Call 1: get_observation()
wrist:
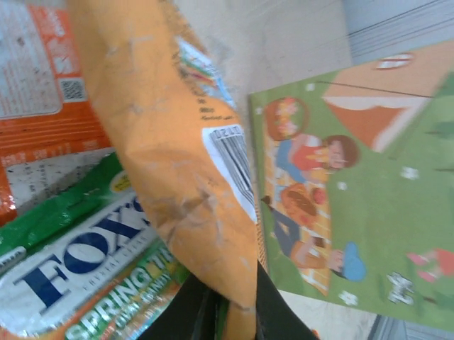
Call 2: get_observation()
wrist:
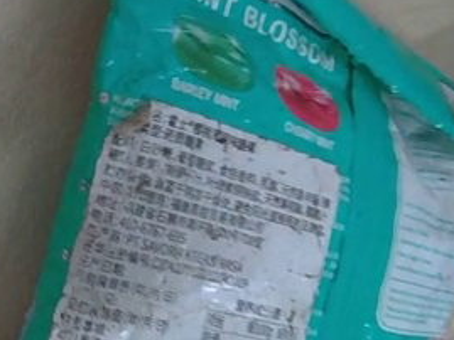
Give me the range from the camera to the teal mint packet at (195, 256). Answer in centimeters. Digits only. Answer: 11.3
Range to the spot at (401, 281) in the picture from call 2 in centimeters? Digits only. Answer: 14.3
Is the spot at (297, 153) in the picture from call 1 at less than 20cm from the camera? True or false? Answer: false
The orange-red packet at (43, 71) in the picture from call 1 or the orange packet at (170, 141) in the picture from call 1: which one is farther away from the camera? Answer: orange-red packet
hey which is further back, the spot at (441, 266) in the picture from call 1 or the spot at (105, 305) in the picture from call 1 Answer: spot at (441, 266) in the picture from call 1
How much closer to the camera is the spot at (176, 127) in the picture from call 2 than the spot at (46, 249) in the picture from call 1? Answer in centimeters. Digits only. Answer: 2.1
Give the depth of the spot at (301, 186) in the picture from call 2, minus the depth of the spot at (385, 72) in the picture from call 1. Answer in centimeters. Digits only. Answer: -7.6
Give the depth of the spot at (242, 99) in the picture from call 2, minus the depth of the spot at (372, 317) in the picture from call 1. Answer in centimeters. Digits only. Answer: -40.1
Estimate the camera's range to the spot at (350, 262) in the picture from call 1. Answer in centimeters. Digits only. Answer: 23.4
